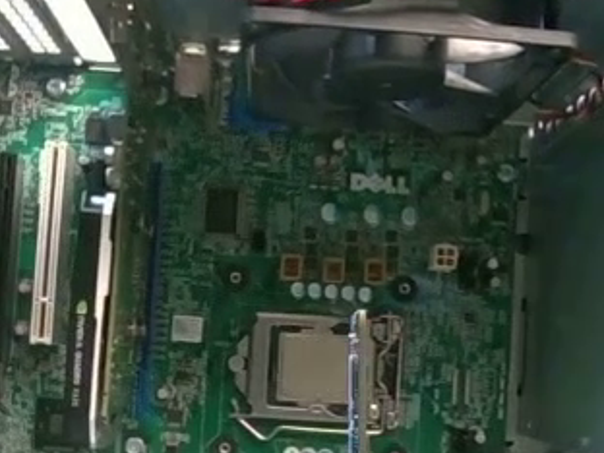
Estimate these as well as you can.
> Does the surface at column 486, row 22 lie farther from the camera than the surface at column 215, row 72? Yes or no?
no
> Could you estimate how far the surface at column 481, row 384 is from the camera (millimetres)? Use a full sentence.
The surface at column 481, row 384 is at a depth of 339 millimetres.
> What depth would a depth sensor at the camera report for the surface at column 465, row 146 (millimetres)? Use a full sentence.
The image puts the surface at column 465, row 146 at a depth of 355 millimetres.
> Roughly how far is the surface at column 481, row 384 from the surface at column 486, row 22 in the actual scene (millimetres)? Use a full sentence.
The distance separating the surface at column 481, row 384 and the surface at column 486, row 22 is roughly 180 millimetres.
> For this image, is the surface at column 179, row 370 less than 200 millimetres away from the camera? Yes or no?
no
> What's the distance to the surface at column 428, row 444 from the camera position (millimetres)? Use a full sentence.
The distance between the lens and the surface at column 428, row 444 is 333 millimetres.
> Depth estimate for the surface at column 413, row 289, please. Use millimetres. Use a full sentence.
Looking through the camera, the surface at column 413, row 289 is about 342 millimetres away.
